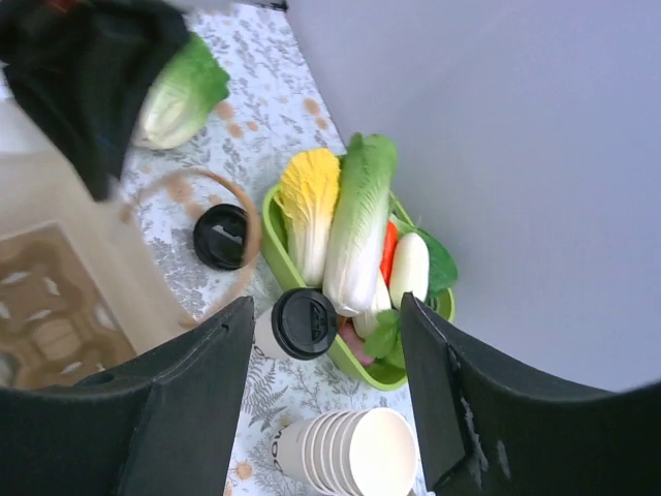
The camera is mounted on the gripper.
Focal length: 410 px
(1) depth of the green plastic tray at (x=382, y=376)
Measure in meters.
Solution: The z-distance from the camera to the green plastic tray at (x=382, y=376) is 0.618 m.
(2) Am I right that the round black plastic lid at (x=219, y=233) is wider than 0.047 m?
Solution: yes
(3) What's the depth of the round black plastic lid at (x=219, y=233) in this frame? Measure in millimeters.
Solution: The estimated depth of the round black plastic lid at (x=219, y=233) from the camera is 569 mm.
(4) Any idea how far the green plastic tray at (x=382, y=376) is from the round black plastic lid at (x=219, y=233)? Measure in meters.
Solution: The vector from the green plastic tray at (x=382, y=376) to the round black plastic lid at (x=219, y=233) has a length of 0.323 m.
